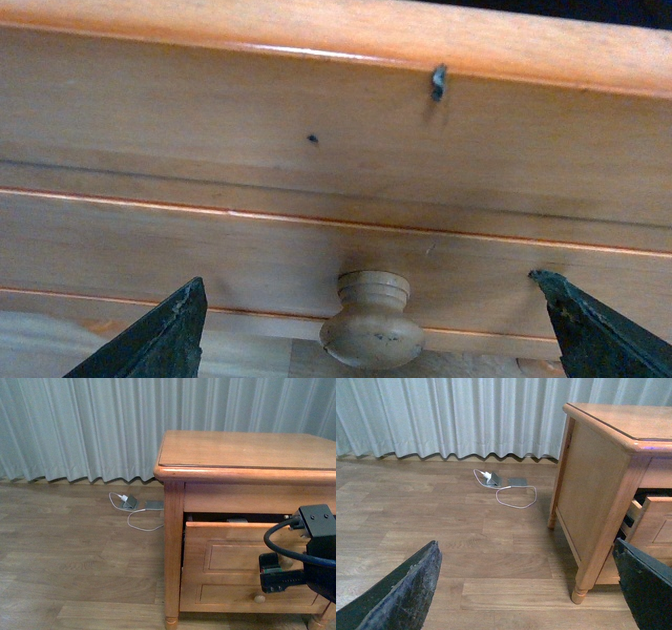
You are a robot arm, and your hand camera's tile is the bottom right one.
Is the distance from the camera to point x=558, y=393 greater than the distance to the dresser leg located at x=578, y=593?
Yes.
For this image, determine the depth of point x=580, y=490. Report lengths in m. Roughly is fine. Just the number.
0.6
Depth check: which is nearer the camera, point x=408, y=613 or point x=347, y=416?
point x=408, y=613
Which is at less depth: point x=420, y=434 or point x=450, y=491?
point x=450, y=491
